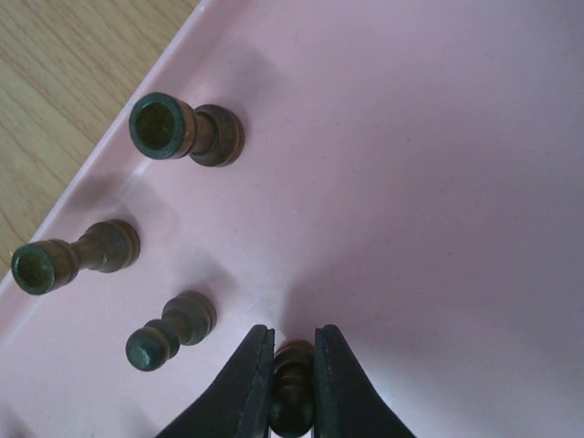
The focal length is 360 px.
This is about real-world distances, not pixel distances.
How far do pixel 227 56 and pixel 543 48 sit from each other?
0.08m

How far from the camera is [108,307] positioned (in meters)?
0.12

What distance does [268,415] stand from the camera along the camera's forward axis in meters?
0.08

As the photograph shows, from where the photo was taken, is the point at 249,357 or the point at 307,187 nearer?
the point at 249,357

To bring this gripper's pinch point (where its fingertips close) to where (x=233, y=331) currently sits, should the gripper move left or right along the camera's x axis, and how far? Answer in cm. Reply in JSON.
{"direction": "left", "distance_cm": 1.9}

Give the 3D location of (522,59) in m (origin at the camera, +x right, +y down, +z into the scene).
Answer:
(0.053, -0.037, 0.082)

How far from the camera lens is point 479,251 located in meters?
0.09

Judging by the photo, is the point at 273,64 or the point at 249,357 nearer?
the point at 249,357

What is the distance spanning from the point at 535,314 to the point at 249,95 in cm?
9.3

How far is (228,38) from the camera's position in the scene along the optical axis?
98 millimetres

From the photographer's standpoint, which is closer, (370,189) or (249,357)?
(249,357)

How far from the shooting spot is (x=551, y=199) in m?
0.08

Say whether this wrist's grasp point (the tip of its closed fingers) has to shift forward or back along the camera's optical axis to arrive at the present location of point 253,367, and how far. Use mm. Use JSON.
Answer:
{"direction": "back", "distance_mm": 29}

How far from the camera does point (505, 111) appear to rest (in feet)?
0.28

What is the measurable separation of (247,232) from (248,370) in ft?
0.15

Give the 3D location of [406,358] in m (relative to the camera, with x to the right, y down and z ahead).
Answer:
(0.031, 0.038, 0.097)

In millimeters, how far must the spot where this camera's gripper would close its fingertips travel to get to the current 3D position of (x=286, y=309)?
12

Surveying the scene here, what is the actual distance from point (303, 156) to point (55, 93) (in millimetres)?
89

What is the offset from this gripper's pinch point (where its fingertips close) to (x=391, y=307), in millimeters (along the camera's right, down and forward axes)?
(26, -10, 2)

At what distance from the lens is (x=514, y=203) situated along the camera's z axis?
3.39 inches

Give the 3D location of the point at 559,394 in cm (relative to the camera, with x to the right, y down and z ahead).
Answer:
(6.7, 4.4, 8.8)

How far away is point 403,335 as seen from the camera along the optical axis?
9.7 centimetres

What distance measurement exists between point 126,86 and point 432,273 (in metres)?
0.11

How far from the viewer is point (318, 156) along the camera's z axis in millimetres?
97

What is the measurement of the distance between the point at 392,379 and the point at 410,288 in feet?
0.09
